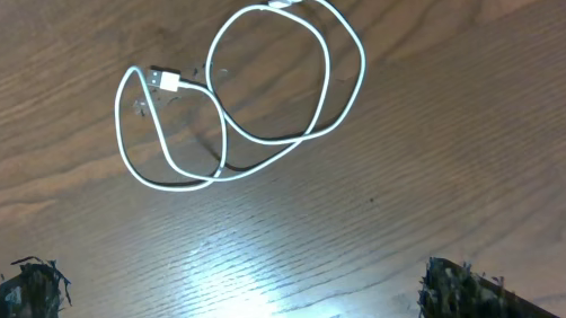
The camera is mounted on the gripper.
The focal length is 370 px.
(1) Which way and how far, horizontally and vertically, to line the fingers up with the plug at 161,79, in centimetres?
Solution: left 5.7, up 1.1
(2) How far must I push the gripper forward so the fingertips line up with the plug at 161,79, in centimetres? Leave out the unit.
Solution: 21.9
